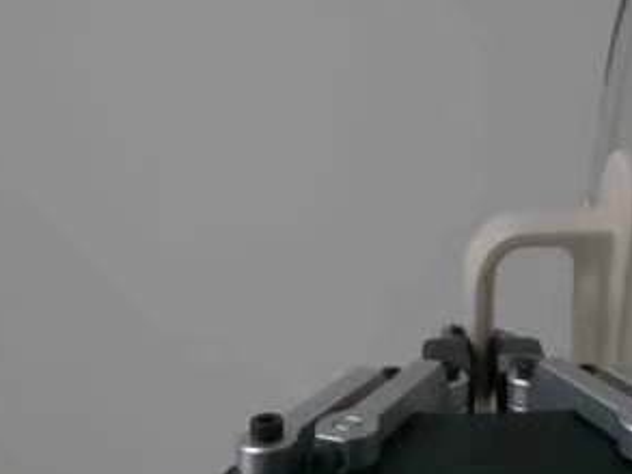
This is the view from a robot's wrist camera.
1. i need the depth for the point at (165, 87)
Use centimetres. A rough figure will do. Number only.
54
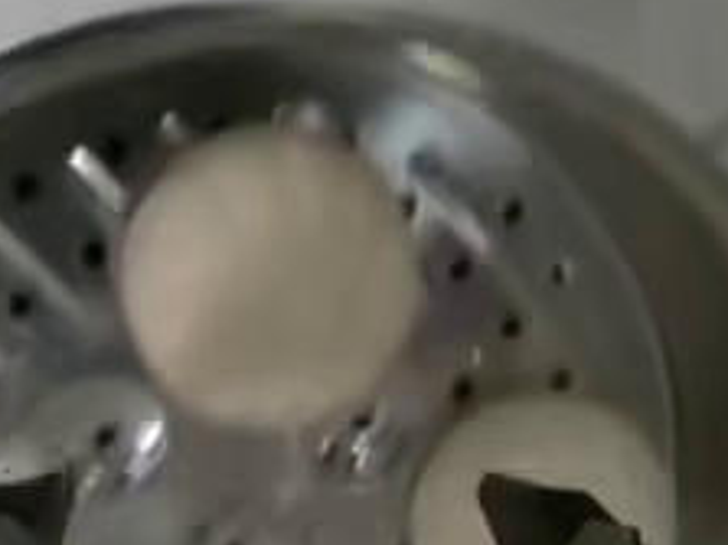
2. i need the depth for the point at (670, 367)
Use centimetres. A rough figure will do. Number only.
33
